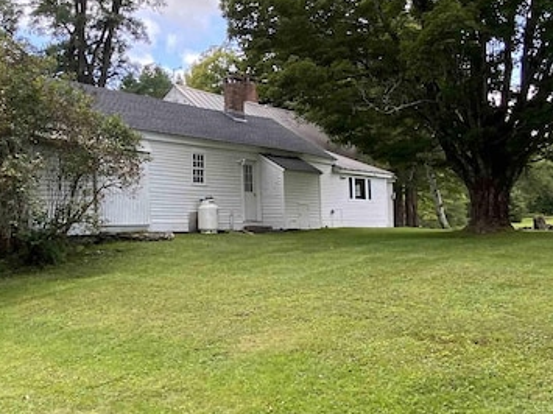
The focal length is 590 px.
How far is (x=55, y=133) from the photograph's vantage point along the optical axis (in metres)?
11.2

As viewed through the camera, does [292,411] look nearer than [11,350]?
Yes

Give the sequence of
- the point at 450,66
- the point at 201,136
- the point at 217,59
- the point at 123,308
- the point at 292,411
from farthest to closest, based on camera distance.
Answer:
1. the point at 217,59
2. the point at 201,136
3. the point at 450,66
4. the point at 123,308
5. the point at 292,411

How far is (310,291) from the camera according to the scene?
8372 mm

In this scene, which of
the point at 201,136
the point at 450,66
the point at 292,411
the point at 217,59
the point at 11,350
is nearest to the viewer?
the point at 292,411

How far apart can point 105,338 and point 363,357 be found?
2827mm

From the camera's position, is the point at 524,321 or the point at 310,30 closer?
the point at 524,321

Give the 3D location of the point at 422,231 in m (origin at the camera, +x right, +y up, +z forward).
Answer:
(5.06, -0.78, 21.49)

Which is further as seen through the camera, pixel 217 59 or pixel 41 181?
pixel 217 59

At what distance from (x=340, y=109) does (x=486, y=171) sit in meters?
4.34

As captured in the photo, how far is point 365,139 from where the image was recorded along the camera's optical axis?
697 inches

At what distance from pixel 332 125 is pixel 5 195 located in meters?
9.67

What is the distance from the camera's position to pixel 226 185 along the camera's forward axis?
19349mm

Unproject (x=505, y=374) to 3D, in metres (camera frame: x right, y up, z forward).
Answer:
(1.76, -1.28, 4.97)

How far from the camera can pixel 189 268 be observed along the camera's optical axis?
1101 centimetres

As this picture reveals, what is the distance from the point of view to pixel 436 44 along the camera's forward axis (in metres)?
13.5

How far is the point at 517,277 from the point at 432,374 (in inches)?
178

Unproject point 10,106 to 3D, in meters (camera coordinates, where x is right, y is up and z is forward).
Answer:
(-5.02, 1.89, 10.43)

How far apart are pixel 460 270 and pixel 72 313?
19.5 ft

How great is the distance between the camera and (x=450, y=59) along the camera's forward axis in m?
14.8

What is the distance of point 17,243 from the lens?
11858 mm

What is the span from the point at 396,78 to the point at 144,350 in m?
12.1

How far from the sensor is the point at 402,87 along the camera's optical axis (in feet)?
52.7
